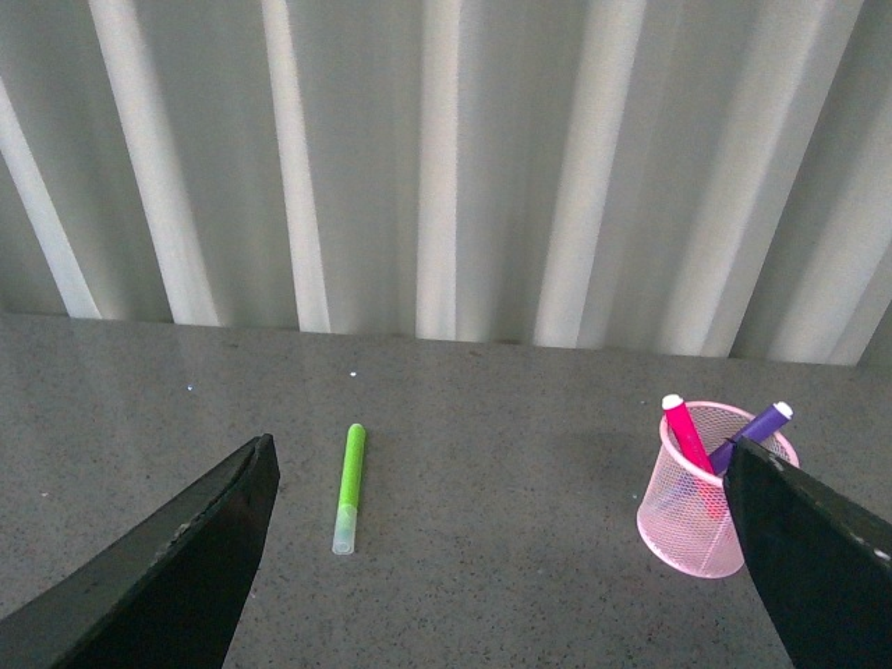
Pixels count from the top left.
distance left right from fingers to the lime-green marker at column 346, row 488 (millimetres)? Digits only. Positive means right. -89
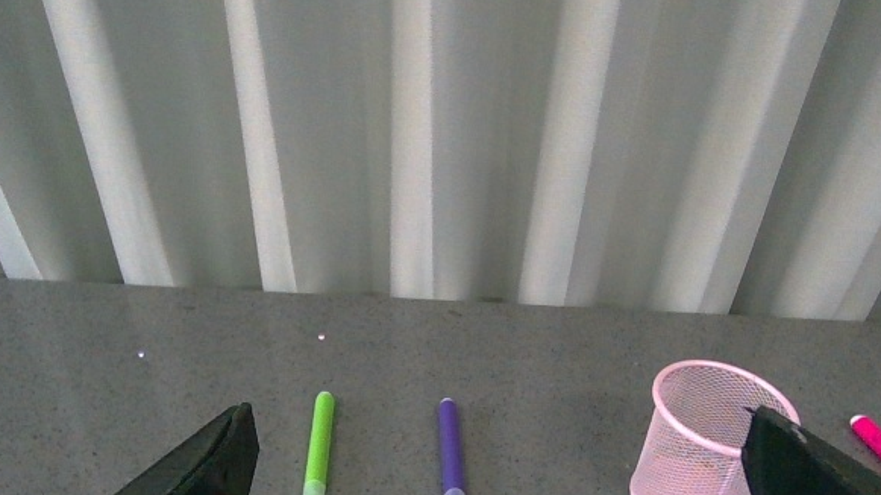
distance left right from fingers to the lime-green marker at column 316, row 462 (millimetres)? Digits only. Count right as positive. -100
